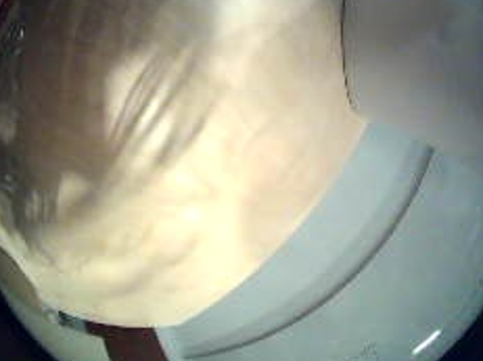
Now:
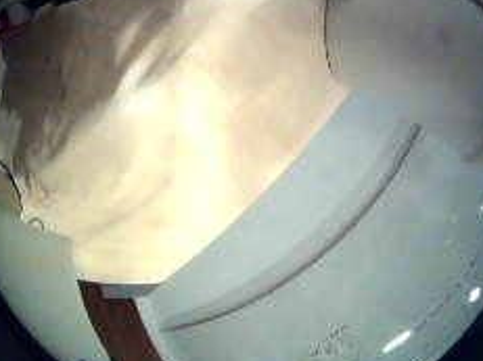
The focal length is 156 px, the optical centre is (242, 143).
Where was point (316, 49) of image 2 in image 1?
[334, 76]
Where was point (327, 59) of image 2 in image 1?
[345, 87]
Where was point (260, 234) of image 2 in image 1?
[276, 268]
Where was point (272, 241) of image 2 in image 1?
[290, 274]
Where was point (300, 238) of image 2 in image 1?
[319, 271]
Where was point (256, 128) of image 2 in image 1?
[265, 189]
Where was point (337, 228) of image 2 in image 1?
[359, 256]
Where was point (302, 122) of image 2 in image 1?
[320, 167]
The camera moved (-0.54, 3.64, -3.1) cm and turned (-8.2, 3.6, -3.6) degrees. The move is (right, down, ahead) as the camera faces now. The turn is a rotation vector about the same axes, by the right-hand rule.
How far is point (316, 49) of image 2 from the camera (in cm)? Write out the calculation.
Match in image 1: (334, 76)
Lens distortion: too large to triangulate
Estimated depth ≈ 14.4 cm
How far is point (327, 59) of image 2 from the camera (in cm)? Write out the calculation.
Match in image 1: (345, 87)
Lens distortion: too large to triangulate
Estimated depth ≈ 16.1 cm
